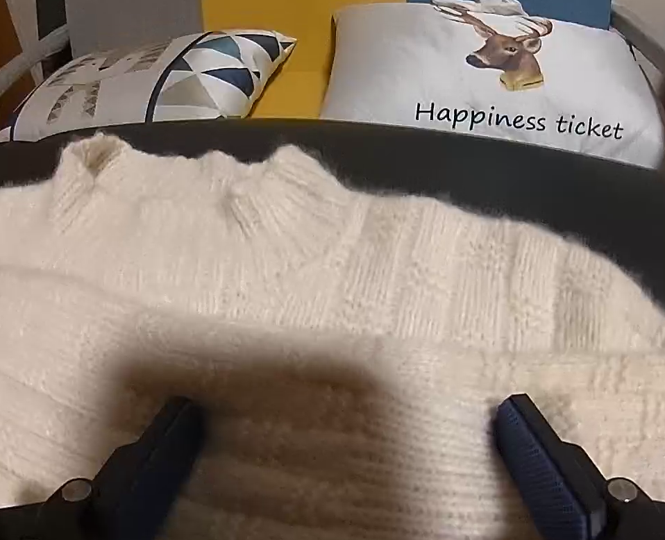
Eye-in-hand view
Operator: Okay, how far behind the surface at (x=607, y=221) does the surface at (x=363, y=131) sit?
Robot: The surface at (x=363, y=131) sits 5.8 centimeters further back.
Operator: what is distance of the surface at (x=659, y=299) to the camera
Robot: Estimated at 15.3 centimeters.
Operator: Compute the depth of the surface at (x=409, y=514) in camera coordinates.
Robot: The surface at (x=409, y=514) sits about 9.2 centimeters away.
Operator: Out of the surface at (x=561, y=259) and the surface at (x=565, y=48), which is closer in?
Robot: The surface at (x=561, y=259), by the look of it.
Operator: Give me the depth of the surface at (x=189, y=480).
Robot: Looks like 9.9 centimeters.
